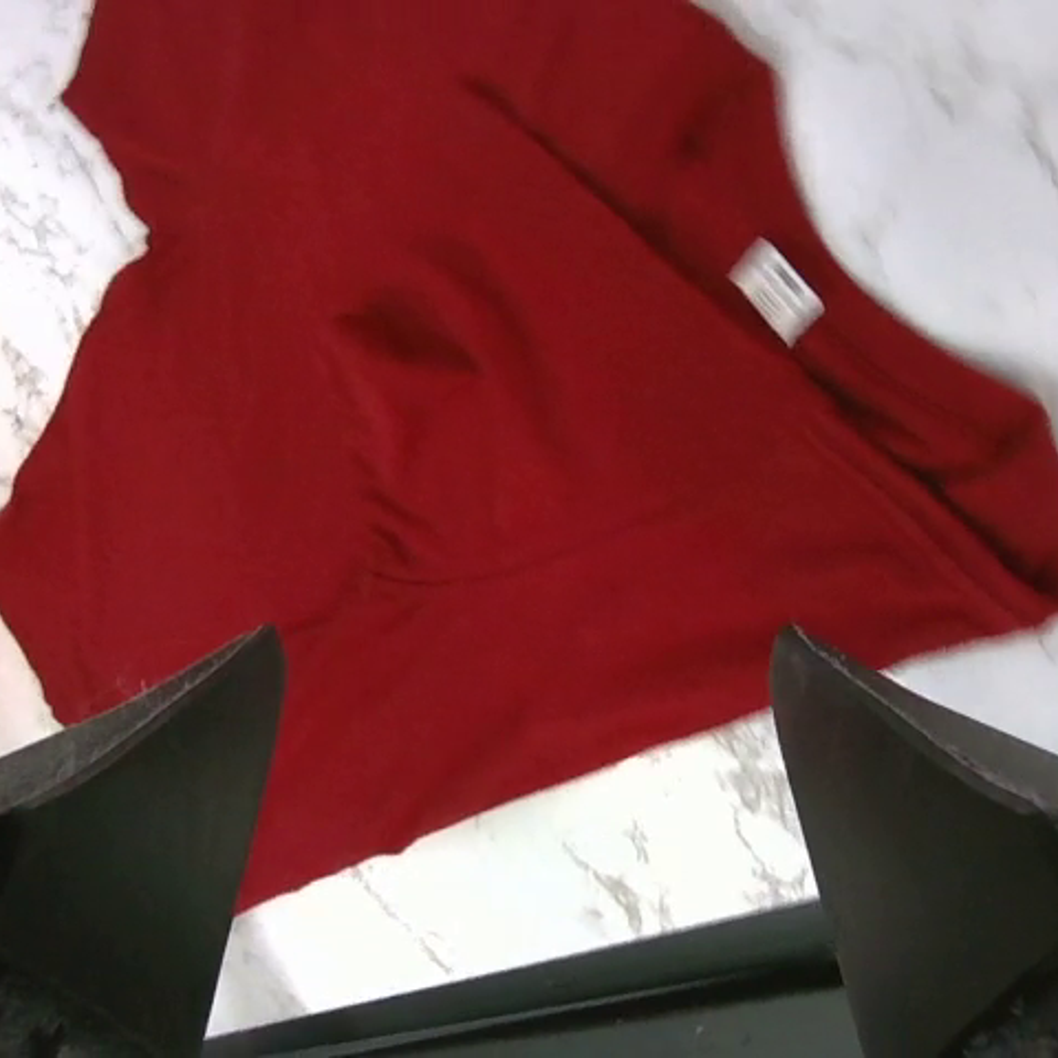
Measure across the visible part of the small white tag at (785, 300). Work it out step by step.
Real size ≈ 3.2 cm
Edge pixels: (745, 254), (808, 327)
Size in the image = √((808 − 745)² + (327 − 254)²) = 96 px
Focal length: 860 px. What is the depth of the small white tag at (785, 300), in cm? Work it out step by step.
Distance from the camera = focal length × real size ÷ size in the image = 860 × 3.2 ÷ 96 = 28.7 cm
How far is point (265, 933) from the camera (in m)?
0.565
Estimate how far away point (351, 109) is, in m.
0.352
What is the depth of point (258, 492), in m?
0.445
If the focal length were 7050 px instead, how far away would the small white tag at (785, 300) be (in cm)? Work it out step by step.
Distance from the camera = focal length × real size ÷ size in the image = 7050 × 3.2 ÷ 96 = 235.0 cm
